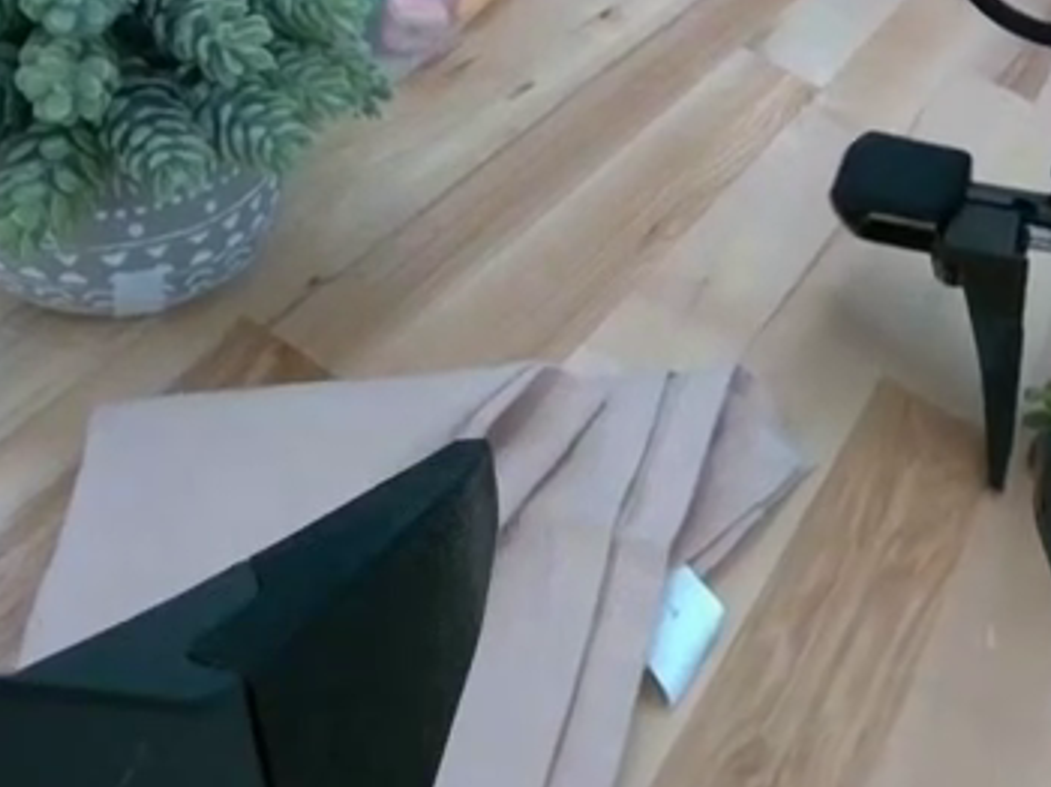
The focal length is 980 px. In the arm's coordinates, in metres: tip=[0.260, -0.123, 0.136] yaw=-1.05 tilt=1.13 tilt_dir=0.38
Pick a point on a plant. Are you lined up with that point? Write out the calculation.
Plant: pixel (46, 10)
Spot straight below the gripper: below the picture
Gap right in the picture ≈ -0.130 m
Gap up in the picture ≈ 0.114 m
Picture right, in the arm's axes = (cos(yaw), sin(yaw)) = (cos(-1.05), sin(-1.05)) = (0.498, -0.867)
Picture up, in the arm's axes = (-sin(yaw), cos(yaw)) = (0.867, 0.498)
Move = gap right × picture right + gap up × picture up = -0.130 × (0.498, -0.867) + 0.114 × (0.867, 0.498) = (0.034, 0.169) m
New position = tip + move = (0.260, -0.123) + (0.034, 0.169) = (0.294, 0.046) m
Distance to move = √(0.034² + 0.169²) = 0.172 m
Lined up (within 0.02 m)? 0.172 ≥ 0.02, so no
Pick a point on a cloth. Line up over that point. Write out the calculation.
Cloth: pixel (647, 458)
Spot straight below the gripper: below the picture
Gap right in the picture ≈ 0.019 m
Gap up in the picture ≈ 0.092 m
Picture right, in the arm's axes = (cos(yaw), sin(yaw)) = (cos(-1.05), sin(-1.05)) = (0.498, -0.867)
Picture up, in the arm's axes = (-sin(yaw), cos(yaw)) = (0.867, 0.498)
Move = gap right × picture right + gap up × picture up = 0.019 × (0.498, -0.867) + 0.092 × (0.867, 0.498) = (0.089, 0.029) m
New position = tip + move = (0.260, -0.123) + (0.089, 0.029) = (0.349, -0.094) m
Distance to move = √(0.089² + 0.029²) = 0.094 m
Lined up before the move (within 0.02 m)? 0.094 ≥ 0.02, so no
